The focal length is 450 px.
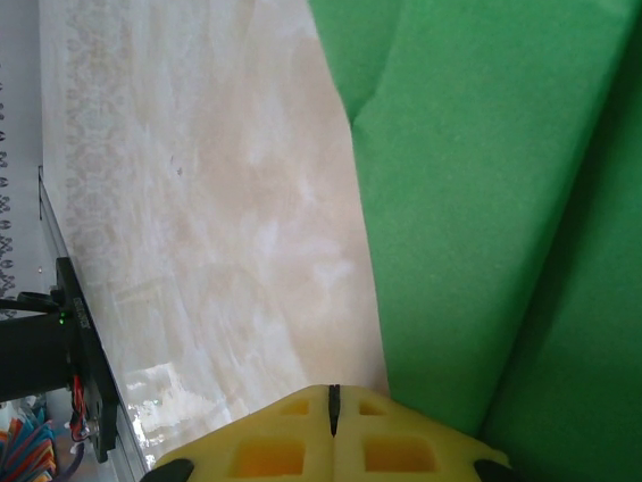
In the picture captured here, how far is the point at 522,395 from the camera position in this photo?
0.214ft

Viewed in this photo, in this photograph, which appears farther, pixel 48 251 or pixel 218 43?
pixel 48 251

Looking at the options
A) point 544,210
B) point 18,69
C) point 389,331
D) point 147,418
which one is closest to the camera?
point 544,210

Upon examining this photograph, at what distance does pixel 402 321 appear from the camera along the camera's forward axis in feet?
0.260

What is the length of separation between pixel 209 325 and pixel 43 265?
0.548 metres

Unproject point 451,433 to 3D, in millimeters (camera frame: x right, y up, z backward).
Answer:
(21, -30, -69)

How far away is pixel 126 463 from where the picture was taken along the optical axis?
29.6 centimetres

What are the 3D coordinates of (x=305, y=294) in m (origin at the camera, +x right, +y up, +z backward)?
(-0.004, -0.013, -0.112)

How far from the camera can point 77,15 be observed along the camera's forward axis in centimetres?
31.5

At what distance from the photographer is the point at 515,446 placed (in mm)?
68

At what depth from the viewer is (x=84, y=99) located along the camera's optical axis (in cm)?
31.9

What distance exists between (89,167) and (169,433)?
20.4 centimetres

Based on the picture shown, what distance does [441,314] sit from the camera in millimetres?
73

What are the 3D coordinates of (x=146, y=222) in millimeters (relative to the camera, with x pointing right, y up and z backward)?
(-84, 9, -217)

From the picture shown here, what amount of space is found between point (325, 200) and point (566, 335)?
0.058 meters

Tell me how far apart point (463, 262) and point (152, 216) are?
0.172 m

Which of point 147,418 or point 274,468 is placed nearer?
point 274,468

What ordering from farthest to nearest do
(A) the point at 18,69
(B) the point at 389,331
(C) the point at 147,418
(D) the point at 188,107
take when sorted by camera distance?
(A) the point at 18,69 > (C) the point at 147,418 > (D) the point at 188,107 > (B) the point at 389,331

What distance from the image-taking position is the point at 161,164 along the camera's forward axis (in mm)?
193

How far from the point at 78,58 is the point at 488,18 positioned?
344 mm

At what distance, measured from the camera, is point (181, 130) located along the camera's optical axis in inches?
6.79

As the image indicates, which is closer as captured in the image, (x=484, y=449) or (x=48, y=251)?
(x=484, y=449)
